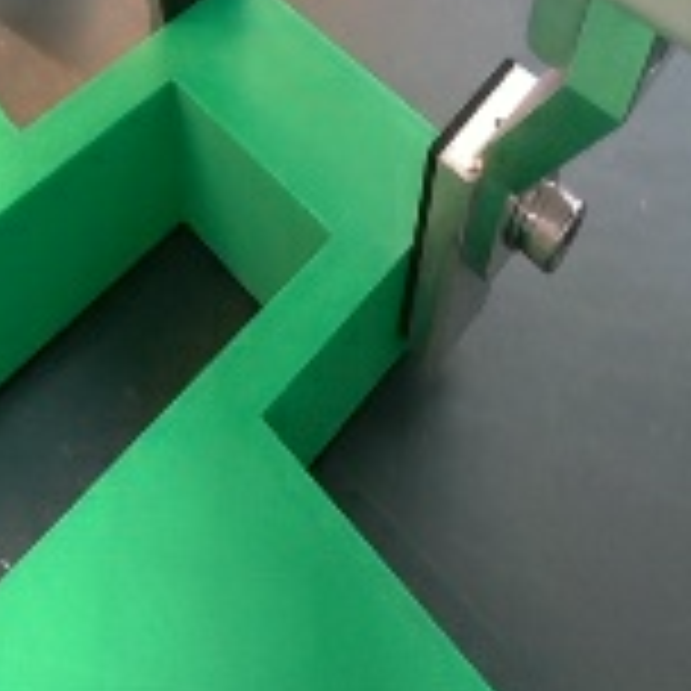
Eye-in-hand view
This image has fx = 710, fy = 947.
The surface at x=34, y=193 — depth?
13.0 cm
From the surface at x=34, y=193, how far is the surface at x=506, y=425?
9.9 cm
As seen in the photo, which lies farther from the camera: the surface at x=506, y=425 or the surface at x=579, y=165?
the surface at x=579, y=165
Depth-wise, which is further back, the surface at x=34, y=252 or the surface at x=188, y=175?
the surface at x=188, y=175
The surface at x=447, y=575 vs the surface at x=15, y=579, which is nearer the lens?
the surface at x=15, y=579
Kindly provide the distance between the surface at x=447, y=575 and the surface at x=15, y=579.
7.4 cm
